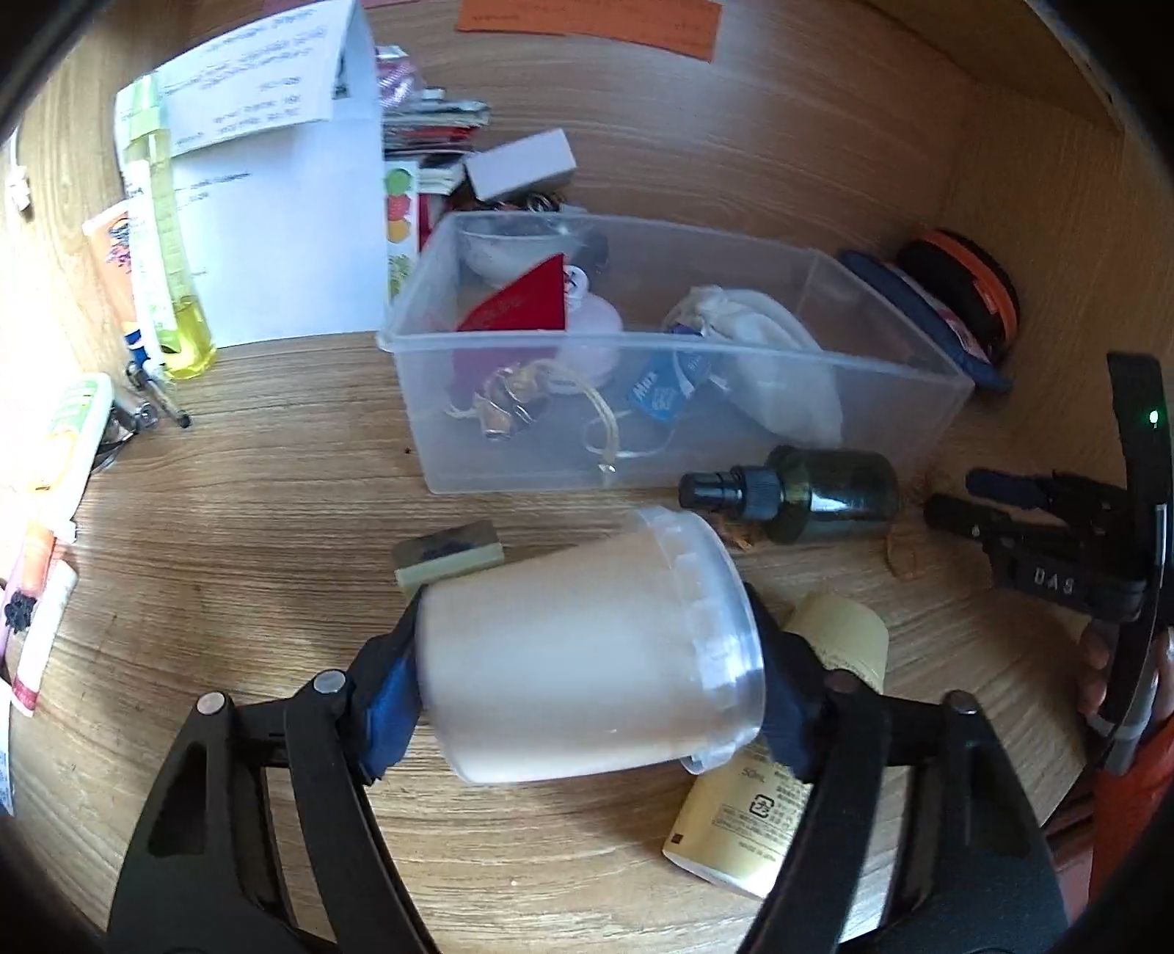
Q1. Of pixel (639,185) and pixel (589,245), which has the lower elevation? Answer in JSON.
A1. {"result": "pixel (589,245)"}

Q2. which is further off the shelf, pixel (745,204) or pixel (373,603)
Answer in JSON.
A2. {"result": "pixel (745,204)"}

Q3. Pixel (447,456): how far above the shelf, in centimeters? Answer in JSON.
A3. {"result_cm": 2.2}

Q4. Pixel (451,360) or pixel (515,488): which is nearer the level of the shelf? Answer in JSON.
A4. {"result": "pixel (515,488)"}

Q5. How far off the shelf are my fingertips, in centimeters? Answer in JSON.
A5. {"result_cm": 1.9}

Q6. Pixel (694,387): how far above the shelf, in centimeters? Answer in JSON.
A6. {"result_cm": 5.5}

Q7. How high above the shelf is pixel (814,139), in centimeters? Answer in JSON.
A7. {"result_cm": 16.6}

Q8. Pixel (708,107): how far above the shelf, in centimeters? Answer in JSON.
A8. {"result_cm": 16.4}

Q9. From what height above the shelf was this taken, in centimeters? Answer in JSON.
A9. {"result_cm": 13.6}

